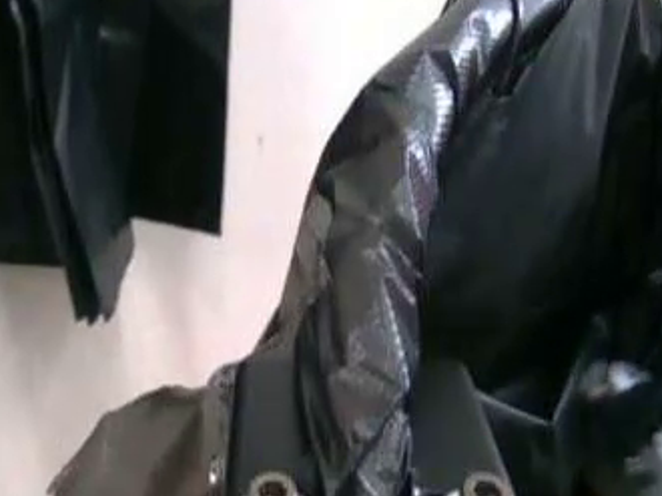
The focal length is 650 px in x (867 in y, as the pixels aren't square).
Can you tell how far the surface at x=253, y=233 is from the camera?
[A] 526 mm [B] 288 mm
A
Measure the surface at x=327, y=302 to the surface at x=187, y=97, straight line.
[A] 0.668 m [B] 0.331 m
B
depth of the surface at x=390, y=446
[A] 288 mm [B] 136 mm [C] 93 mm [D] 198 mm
C
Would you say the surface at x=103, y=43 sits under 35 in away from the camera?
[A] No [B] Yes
B
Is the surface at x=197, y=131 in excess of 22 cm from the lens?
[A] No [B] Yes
B
